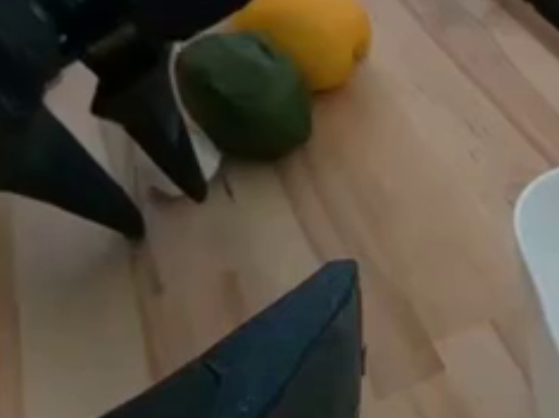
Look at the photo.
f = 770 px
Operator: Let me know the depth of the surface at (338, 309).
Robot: around 90 millimeters
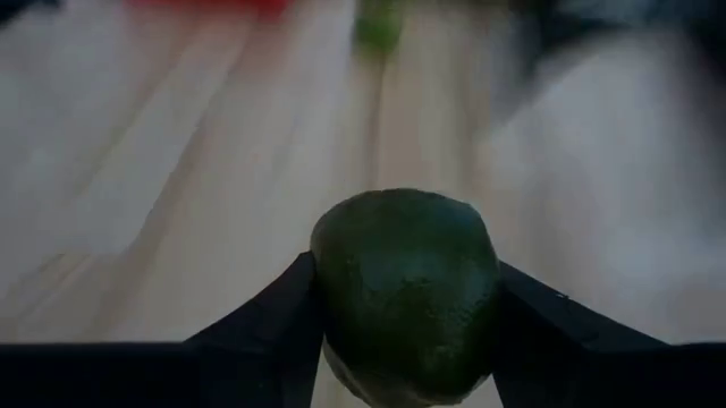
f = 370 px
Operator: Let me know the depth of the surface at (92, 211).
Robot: around 230 millimeters
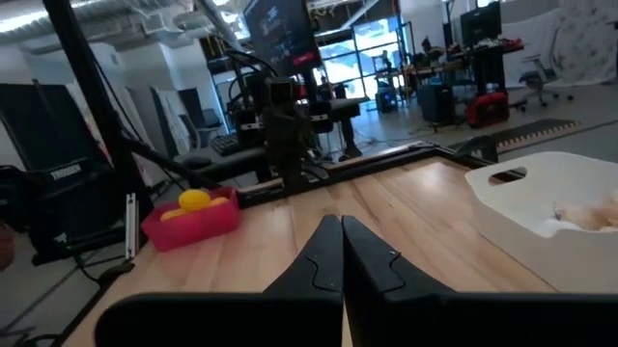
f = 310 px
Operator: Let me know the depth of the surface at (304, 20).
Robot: around 1064 millimeters
